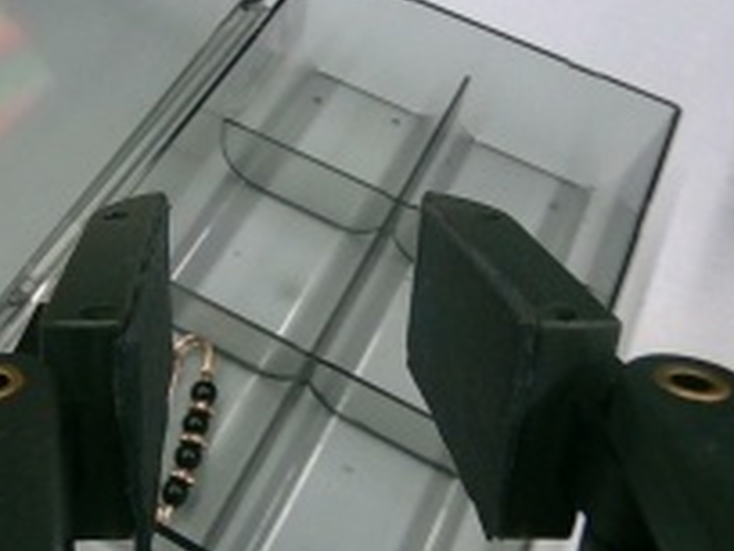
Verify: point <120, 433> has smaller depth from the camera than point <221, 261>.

yes

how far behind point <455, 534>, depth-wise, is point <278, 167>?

3.2 cm

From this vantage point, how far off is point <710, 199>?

29.7 cm

